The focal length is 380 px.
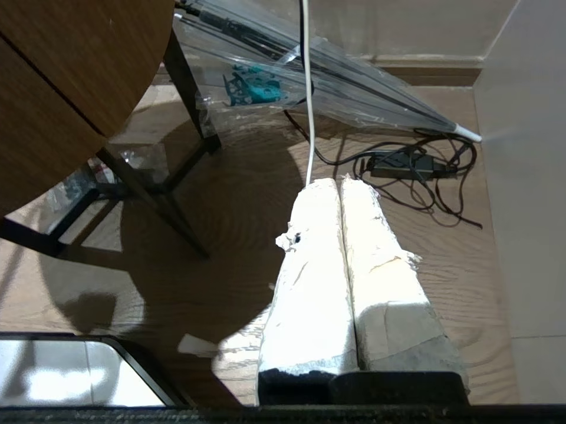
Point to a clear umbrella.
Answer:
[327, 88]

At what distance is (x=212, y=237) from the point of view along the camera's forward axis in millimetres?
553

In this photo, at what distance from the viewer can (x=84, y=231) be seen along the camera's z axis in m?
0.584

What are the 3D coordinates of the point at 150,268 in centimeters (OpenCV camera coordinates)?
(-18.4, 8.0, 54.1)

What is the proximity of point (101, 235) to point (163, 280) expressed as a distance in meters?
0.126

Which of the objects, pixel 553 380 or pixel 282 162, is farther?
pixel 282 162

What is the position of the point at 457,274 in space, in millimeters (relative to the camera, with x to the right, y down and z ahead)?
(237, 84, 499)

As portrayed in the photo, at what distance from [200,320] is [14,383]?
199mm

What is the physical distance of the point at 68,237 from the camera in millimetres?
587

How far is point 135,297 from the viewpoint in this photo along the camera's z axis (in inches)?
20.72

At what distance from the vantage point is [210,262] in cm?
53.7

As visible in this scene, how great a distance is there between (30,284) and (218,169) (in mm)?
322

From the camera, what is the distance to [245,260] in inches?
21.01

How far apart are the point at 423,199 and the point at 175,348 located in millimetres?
398

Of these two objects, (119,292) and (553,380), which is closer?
(553,380)

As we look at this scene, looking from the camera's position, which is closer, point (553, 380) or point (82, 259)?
point (553, 380)

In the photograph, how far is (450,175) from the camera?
554mm

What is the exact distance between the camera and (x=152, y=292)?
0.527m
